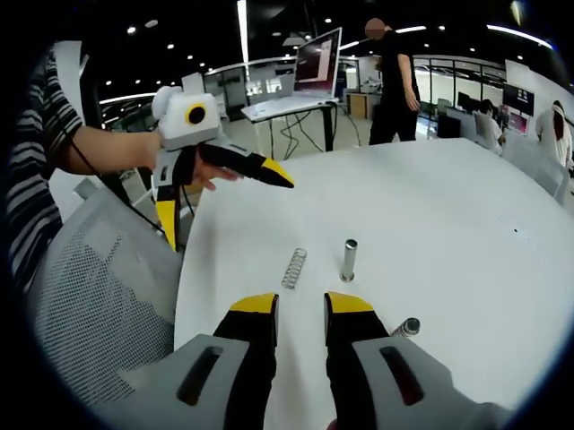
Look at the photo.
<question>depth from camera for pixel x=359, y=194</question>
<answer>13.3 in</answer>
<question>camera distance: pixel x=175, y=188 less than pixel x=334, y=153? Yes or no?</question>
<answer>Yes</answer>
<question>Depth estimate for pixel x=419, y=326, please.</question>
<answer>3.7 in</answer>
<question>Give the 3D distance separating pixel x=431, y=145 and pixel x=175, y=188.</question>
<answer>30.2 in</answer>
